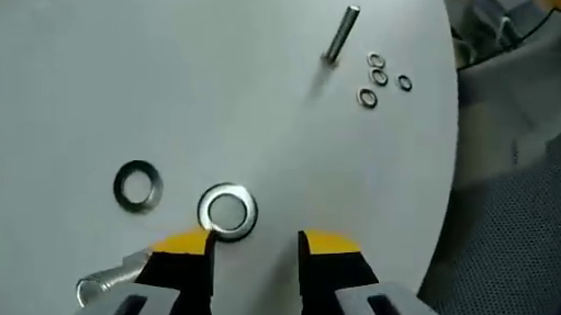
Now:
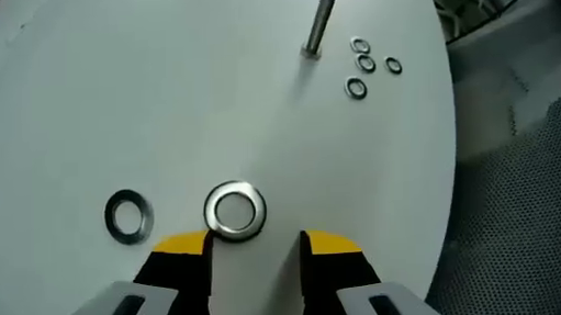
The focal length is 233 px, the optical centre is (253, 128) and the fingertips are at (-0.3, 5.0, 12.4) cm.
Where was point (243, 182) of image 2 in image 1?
[238, 185]
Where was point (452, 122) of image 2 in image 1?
[454, 142]
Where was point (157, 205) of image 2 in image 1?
[166, 180]
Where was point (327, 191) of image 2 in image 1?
[327, 193]
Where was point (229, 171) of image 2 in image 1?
[233, 170]
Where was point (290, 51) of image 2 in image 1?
[309, 56]
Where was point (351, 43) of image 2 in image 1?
[368, 57]
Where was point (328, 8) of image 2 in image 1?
[351, 21]
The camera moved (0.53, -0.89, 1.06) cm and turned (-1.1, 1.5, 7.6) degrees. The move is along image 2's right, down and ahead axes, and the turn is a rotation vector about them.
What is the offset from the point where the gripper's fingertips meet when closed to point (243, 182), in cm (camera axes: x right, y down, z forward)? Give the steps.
In image 1: (238, 185)
Lens distortion: small
Corrected for the turn = (238, 185) rotated by (1.1, -1.5, -7.6) degrees = (239, 182)
Shift in x = 239 − 243 = -4 px, too small to triangulate
Depth ≈ 14.0 cm
Right of the camera = (x − centre x) × depth ÷ focal length = (243 − 253) × 14.0 ÷ 233 = -0.6 cm
Down from the camera = (y − centre y) × depth ÷ focal length = (182 − 128) × 14.0 ÷ 233 = 3.2 cm
Offset = (right, down, depth) − fingertips = (-0.6, 3.2, 14.0) − (-0.3, 5.0, 12.4) = (-0.3, -1.8, 1.6) cm
Between the fingers? no
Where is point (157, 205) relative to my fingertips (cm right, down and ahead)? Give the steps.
In image 1: (166, 180)
Lens distortion: too large to triangulate
Depth ≈ 13.2 cm
Right of the camera ≈ -6.0 cm
Down from the camera ≈ 4.8 cm
Offset = (right, down, depth) − fingertips = (-6.0, 4.8, 13.2) − (-0.3, 5.0, 12.4) = (-5.7, -0.2, 0.8) cm
Between the fingers? no
